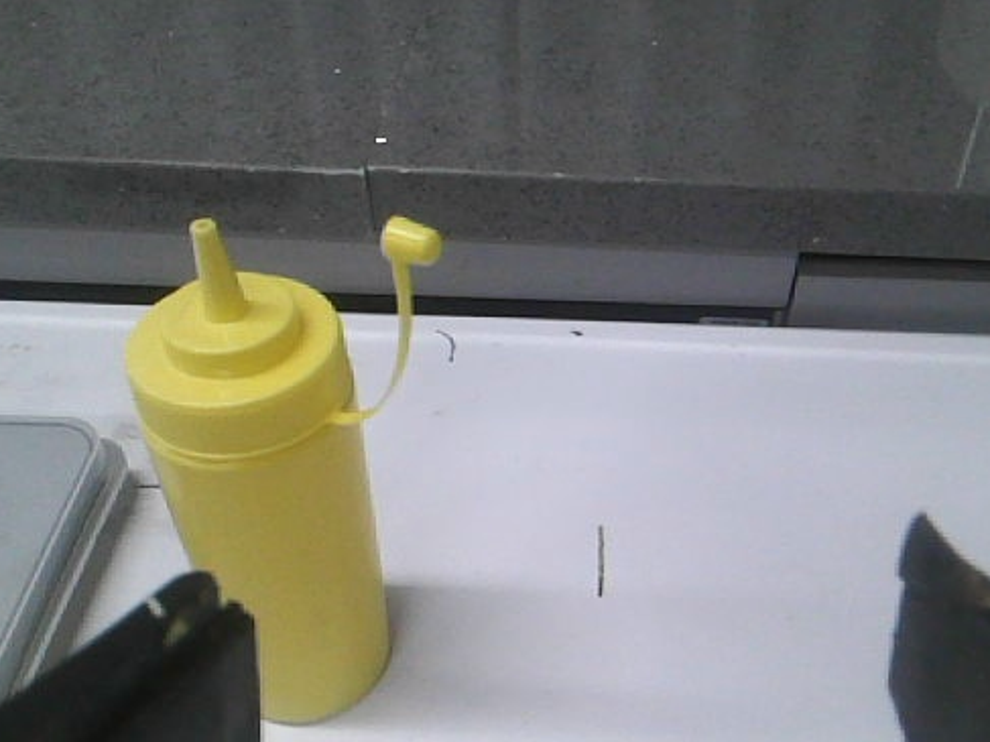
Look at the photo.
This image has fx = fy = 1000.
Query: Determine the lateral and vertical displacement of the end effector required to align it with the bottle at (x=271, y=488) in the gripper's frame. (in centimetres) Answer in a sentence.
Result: To line the gripper up with the bottle at (x=271, y=488) in its own frame, it should move 8.4 cm to the left and 6.4 cm down.
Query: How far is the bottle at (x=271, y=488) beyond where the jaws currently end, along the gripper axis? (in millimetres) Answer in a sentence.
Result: Moving straight along its axis, the tool tip reaches the level of the bottle at (x=271, y=488) after 159 mm.
